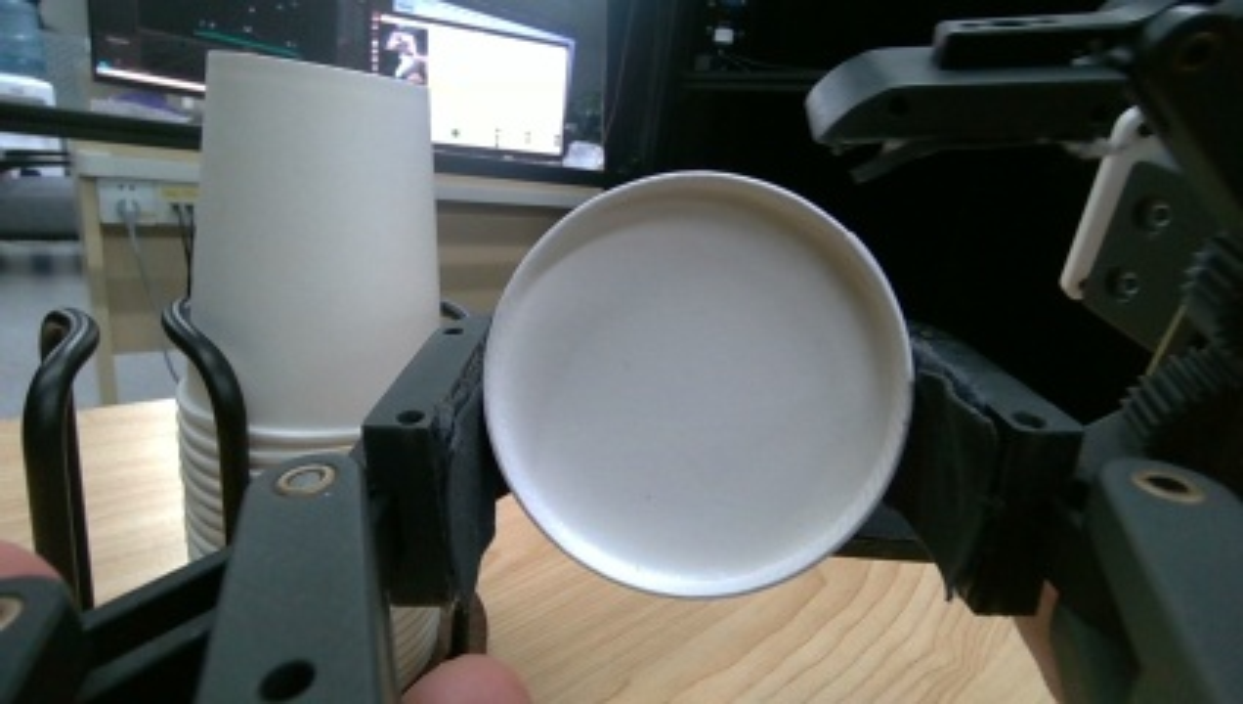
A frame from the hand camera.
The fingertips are 14.6 cm off the table.
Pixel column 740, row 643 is 0.0 cm above the table.
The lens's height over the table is 18.3 cm.
